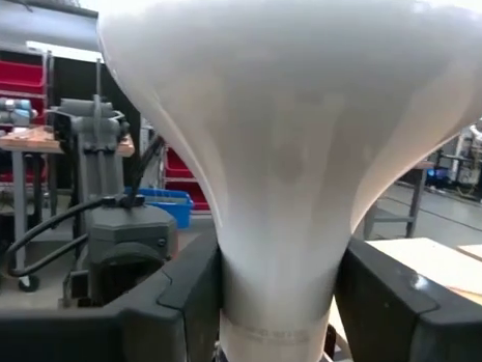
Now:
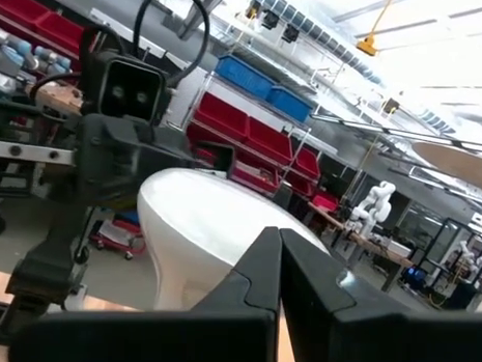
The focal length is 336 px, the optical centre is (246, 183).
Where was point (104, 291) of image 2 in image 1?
hidden
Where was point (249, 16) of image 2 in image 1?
out of view
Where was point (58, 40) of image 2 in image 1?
[8, 86]
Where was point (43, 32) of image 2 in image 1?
out of view
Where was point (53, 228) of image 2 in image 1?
moved
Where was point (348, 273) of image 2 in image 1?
on the gripper
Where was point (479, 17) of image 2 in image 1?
out of view
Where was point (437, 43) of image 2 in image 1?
out of view
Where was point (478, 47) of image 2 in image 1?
out of view
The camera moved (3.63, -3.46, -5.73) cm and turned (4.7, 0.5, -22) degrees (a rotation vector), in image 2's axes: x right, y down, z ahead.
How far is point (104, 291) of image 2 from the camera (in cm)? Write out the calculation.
Same point in image 1: hidden, so can't triangulate
Estimated depth ≈ 202.1 cm
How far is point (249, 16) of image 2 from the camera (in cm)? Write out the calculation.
Same point in image 1: out of view, so can't triangulate
Estimated depth ≈ 394.8 cm
